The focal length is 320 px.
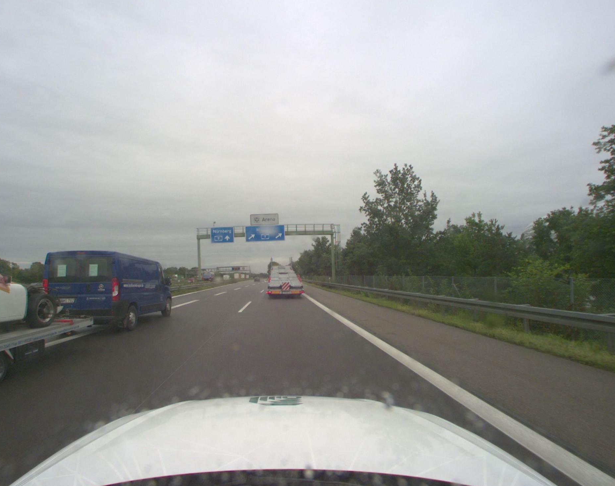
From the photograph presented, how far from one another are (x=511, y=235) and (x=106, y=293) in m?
26.4

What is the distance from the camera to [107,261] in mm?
7414

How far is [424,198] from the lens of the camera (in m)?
30.3

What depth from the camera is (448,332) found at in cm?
853

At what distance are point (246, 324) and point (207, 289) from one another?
1142 inches

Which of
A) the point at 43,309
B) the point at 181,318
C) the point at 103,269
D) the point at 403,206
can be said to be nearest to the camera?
the point at 43,309

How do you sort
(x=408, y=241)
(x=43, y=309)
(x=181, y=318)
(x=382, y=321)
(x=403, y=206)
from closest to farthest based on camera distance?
(x=43, y=309)
(x=382, y=321)
(x=181, y=318)
(x=408, y=241)
(x=403, y=206)

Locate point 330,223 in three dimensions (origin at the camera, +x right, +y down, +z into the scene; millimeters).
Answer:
(3012, -2585, 45958)

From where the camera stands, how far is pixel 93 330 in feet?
22.3

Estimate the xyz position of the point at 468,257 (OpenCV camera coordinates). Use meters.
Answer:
(12.92, 1.30, 27.88)

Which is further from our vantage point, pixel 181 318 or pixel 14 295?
pixel 181 318

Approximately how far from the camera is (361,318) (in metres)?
11.4

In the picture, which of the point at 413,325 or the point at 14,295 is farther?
the point at 413,325

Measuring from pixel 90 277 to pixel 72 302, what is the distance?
0.65m

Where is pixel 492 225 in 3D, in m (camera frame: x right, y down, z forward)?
(15.09, -1.28, 28.75)

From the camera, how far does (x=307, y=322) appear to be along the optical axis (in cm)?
1029

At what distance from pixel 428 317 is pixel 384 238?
1762 centimetres

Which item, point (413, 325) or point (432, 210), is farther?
point (432, 210)

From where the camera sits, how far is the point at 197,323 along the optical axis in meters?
9.97

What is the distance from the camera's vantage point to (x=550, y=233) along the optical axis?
4146 centimetres

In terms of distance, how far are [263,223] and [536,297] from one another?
121 ft

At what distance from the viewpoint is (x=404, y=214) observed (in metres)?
30.0

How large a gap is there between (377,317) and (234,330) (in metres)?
5.47
